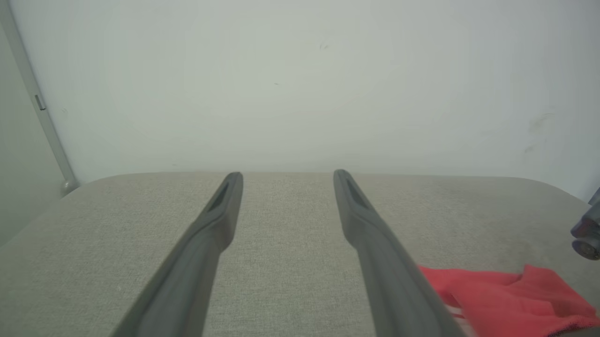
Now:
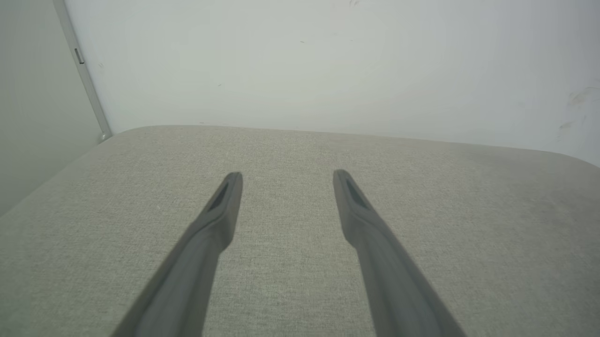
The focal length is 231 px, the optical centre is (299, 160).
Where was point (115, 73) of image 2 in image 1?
[80, 118]
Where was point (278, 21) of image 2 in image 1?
[250, 63]
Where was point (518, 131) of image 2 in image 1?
[488, 154]
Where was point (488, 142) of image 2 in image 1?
[462, 167]
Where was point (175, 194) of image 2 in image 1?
[140, 267]
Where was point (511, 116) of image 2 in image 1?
[480, 141]
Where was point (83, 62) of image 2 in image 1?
[44, 108]
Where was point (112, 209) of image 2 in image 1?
[69, 293]
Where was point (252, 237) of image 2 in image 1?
[228, 319]
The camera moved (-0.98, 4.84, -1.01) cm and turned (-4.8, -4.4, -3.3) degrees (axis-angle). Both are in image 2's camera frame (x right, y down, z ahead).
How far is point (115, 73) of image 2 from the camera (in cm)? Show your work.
Match in image 1: (80, 118)
Lens distortion: too large to triangulate
Depth ≈ 59.2 cm
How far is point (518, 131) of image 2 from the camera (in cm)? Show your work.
Match in image 1: (488, 154)
Lens distortion: too large to triangulate
Depth ≈ 68.9 cm
